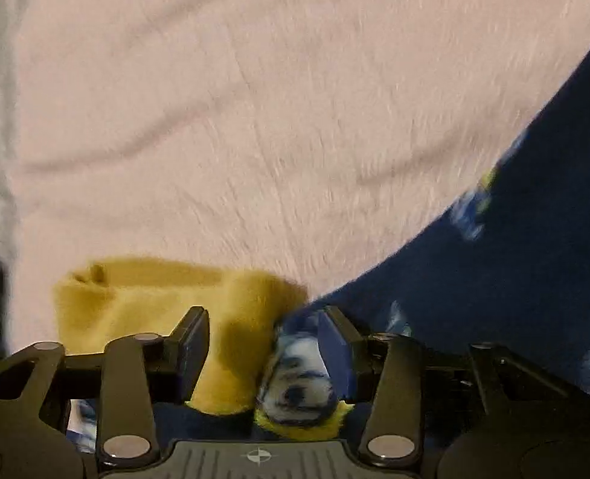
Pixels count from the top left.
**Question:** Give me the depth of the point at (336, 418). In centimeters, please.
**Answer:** 14.6 cm

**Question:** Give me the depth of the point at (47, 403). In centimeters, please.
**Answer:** 6.8 cm

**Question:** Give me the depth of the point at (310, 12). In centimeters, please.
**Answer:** 19.9 cm

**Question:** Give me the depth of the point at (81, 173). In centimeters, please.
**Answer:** 35.1 cm

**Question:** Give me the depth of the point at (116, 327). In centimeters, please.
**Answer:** 18.7 cm

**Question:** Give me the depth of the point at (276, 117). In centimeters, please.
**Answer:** 20.8 cm

